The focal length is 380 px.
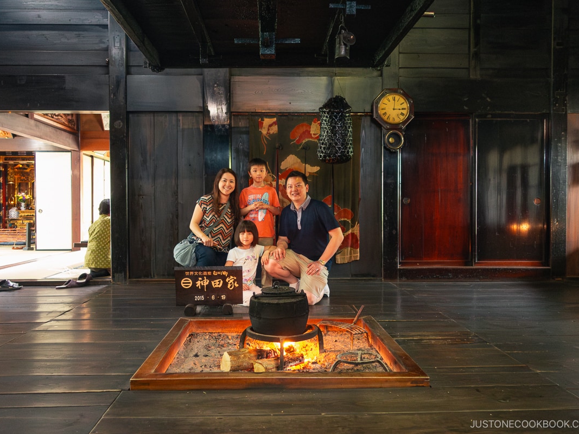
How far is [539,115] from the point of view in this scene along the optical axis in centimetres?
559

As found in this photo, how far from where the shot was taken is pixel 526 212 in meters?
5.60

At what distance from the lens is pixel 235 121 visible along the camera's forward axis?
17.2 ft

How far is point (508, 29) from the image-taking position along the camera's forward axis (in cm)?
548

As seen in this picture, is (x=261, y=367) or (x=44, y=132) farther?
(x=44, y=132)

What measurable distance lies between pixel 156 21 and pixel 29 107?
3.69m

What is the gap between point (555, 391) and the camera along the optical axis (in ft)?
6.93

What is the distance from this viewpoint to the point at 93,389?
6.81 ft

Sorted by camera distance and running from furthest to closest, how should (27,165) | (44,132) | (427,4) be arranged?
(27,165) → (44,132) → (427,4)

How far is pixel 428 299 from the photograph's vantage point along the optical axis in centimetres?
432

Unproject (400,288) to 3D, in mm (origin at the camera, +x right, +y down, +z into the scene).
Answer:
(1422, 927, 4912)

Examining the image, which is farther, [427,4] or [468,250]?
[468,250]

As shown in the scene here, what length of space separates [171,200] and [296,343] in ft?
10.7

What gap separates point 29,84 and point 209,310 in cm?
408

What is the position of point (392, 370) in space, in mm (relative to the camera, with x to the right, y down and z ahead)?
(630, 949, 2349)

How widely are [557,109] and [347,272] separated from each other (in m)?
3.79

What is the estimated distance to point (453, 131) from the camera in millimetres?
5514

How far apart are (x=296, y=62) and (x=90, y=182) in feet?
34.1

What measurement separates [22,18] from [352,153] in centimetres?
490

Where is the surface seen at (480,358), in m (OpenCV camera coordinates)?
(1.28, 0.95, 2.57)

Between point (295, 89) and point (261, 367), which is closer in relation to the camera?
point (261, 367)

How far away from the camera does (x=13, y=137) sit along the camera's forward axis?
395 inches

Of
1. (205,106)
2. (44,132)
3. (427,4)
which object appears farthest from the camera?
(44,132)
